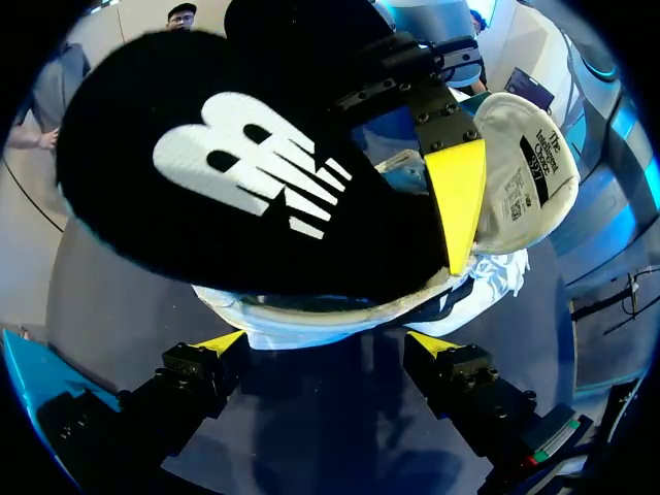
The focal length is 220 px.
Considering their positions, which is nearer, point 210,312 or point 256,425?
point 256,425

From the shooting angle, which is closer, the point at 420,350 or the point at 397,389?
the point at 420,350

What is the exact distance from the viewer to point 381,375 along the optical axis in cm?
15.5

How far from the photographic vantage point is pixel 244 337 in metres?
0.11

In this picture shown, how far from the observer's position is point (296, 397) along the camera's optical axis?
14.5 cm

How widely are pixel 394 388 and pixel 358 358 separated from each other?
0.139ft

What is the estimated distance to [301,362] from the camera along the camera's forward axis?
0.16 meters

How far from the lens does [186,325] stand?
6.36 inches

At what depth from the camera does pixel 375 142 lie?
0.28m

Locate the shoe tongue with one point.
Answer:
(526, 175)

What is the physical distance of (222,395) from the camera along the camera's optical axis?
0.229ft

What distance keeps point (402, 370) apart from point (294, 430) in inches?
4.08

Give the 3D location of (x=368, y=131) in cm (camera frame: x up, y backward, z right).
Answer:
(18.2, -29.0, 6.1)

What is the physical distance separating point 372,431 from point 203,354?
0.15 meters

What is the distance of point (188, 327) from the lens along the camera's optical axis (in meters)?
0.16

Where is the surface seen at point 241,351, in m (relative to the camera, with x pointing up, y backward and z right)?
(-0.053, -0.101, -0.046)

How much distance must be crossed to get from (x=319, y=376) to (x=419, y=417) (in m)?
0.10

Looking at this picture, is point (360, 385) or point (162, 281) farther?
point (162, 281)

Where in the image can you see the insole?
(248,175)
